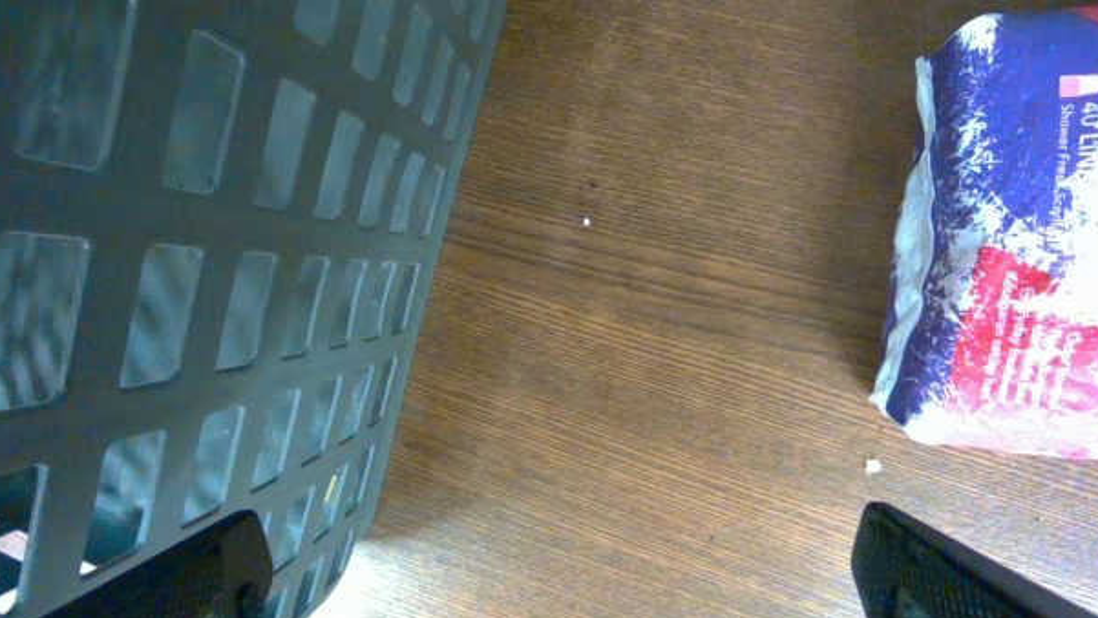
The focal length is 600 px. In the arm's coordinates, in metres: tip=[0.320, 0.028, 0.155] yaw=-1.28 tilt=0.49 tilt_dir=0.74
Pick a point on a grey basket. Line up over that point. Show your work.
Grey basket: at (225, 143)
Going straight down, the gripper lands at: (651, 402)
Error right in the image ≈ -0.067 m
Error up in the image ≈ 0.068 m
Image right, in the arm's axes = (cos(yaw), sin(yaw)) = (cos(-1.28), sin(-1.28)) = (0.287, -0.958)
Image up, in the arm's axes = (-sin(yaw), cos(yaw)) = (0.958, 0.287)
Move = error right × image right + error up × image up = -0.067 × (0.287, -0.958) + 0.068 × (0.958, 0.287) = (0.046, 0.084) m
Target = tip + move = (0.320, 0.028) + (0.046, 0.084) = (0.366, 0.112) m
Length of the move = √(0.046² + 0.084²) = 0.096 m
Lined up to begin with (within 0.02 m)? 0.096 ≥ 0.02, so no
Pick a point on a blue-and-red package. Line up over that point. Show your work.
Blue-and-red package: at (1013, 375)
Going straight down, the gripper lands at: (651, 402)
Error right in the image ≈ 0.111 m
Error up in the image ≈ 0.020 m
Image right, in the arm's axes = (cos(yaw), sin(yaw)) = (cos(-1.28), sin(-1.28)) = (0.287, -0.958)
Image up, in the arm's axes = (-sin(yaw), cos(yaw)) = (0.958, 0.287)
Move = error right × image right + error up × image up = 0.111 × (0.287, -0.958) + 0.020 × (0.958, 0.287) = (0.051, -0.101) m
Target = tip + move = (0.320, 0.028) + (0.051, -0.101) = (0.371, -0.073) m
Length of the move = √(0.051² + (-0.101)²) = 0.113 m
Lined up to begin with (within 0.02 m)? 0.113 ≥ 0.02, so no
